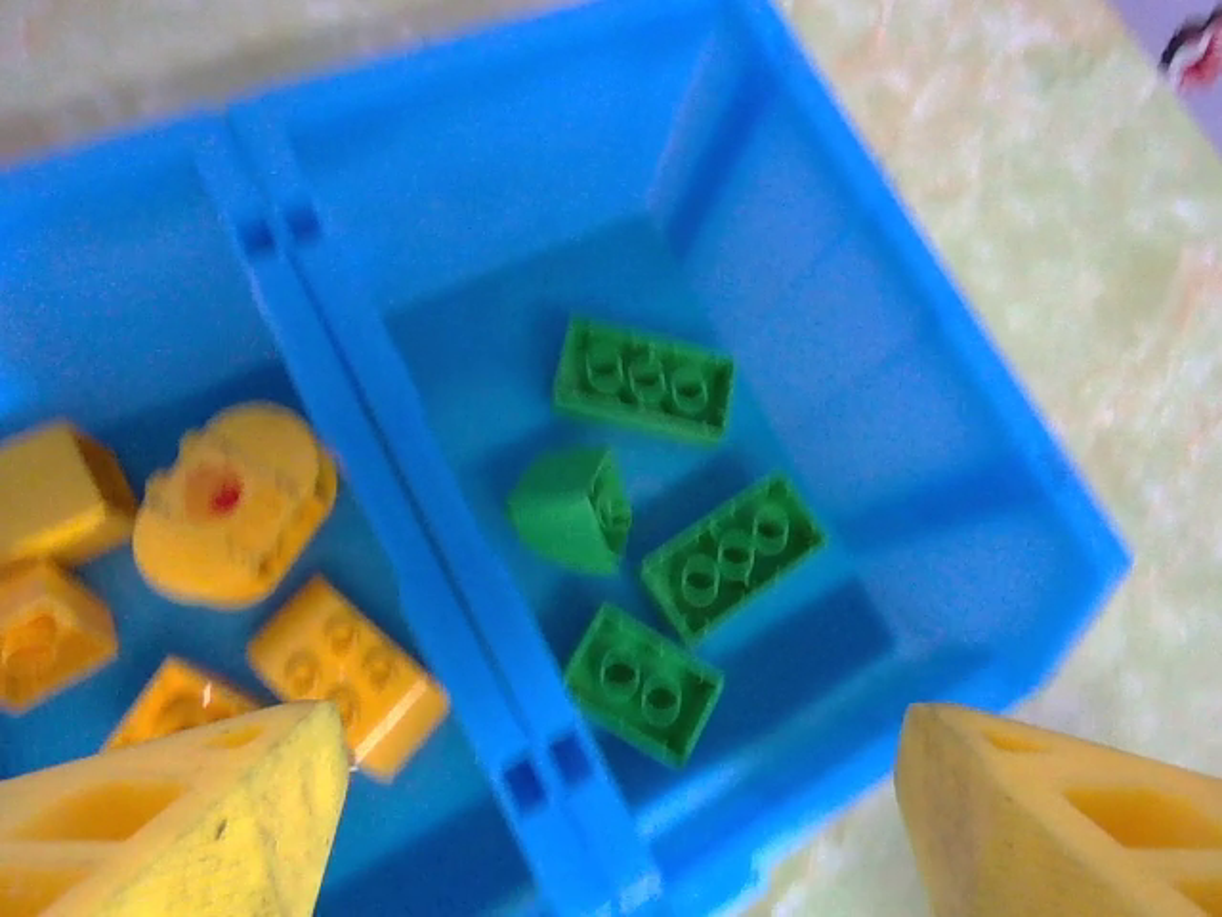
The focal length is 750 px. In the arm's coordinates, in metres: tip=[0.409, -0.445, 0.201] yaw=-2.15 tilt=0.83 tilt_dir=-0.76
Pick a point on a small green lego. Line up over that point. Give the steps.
Small green lego: at (569, 511)
Where the gripper would land: (560, 693)
Gap right in the image ~ 0.010 m
Gap up in the image ~ 0.056 m
Image right, in the arm's axes = (cos(yaw), sin(yaw)) = (cos(-2.15), sin(-2.15)) = (-0.547, -0.837)
Image up, in the arm's axes = (-sin(yaw), cos(yaw)) = (0.837, -0.547)
Move = gap right * image right + gap up * image up = 0.010 * (-0.547, -0.837) + 0.056 * (0.837, -0.547) = (0.041, -0.039) m
Goal = tip + move = (0.409, -0.445) + (0.041, -0.039) = (0.450, -0.484) m
Distance to move = sqrt(0.041**2 + (-0.039)**2) = 0.057 m
Lined up to begin with (within 0.02 m)? 0.057 >= 0.02, so no
